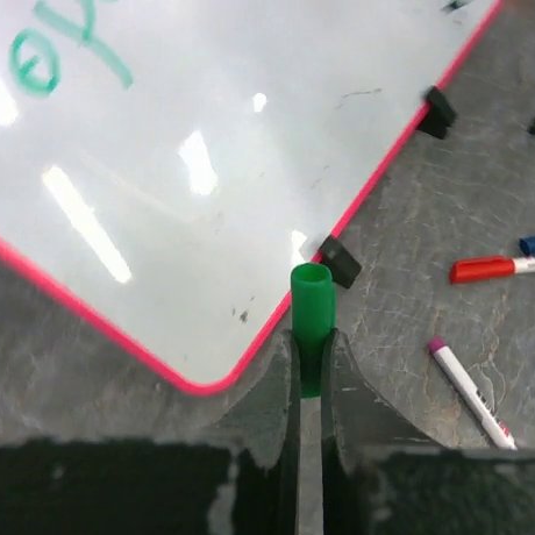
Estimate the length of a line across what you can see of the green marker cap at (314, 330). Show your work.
True size ≈ 1.1 cm
Endpoints: (292, 330), (333, 330)
Size in the image = 333 − 292 = 41 px
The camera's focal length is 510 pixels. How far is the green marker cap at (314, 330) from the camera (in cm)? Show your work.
Distance from the camera = focal length × true size ÷ size in the image = 510 × 1.1 ÷ 41 = 13.7 cm
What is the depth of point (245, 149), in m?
0.293
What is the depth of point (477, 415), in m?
0.291
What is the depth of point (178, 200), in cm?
27.0
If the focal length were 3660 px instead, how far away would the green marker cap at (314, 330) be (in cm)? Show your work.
Distance from the camera = focal length × true size ÷ size in the image = 3660 × 1.1 ÷ 41 = 98.2 cm
